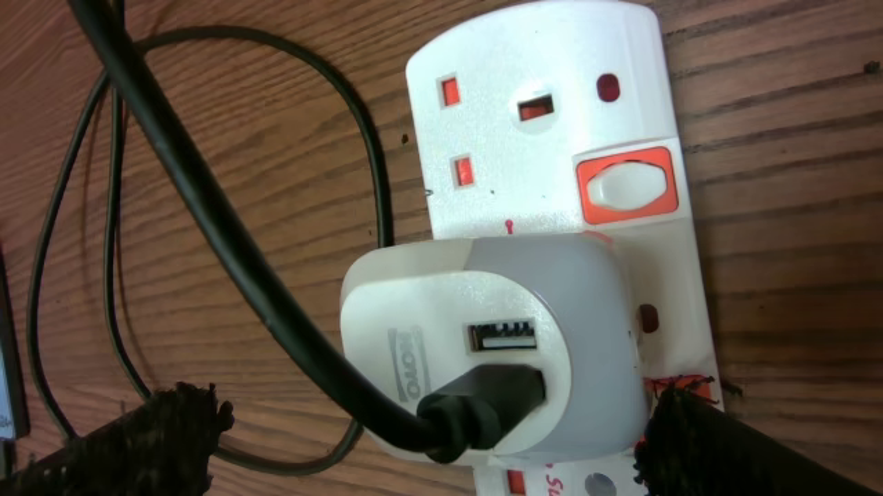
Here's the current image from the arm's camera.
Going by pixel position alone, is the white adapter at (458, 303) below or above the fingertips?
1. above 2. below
1
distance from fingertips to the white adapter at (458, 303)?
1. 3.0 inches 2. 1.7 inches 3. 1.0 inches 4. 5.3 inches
3
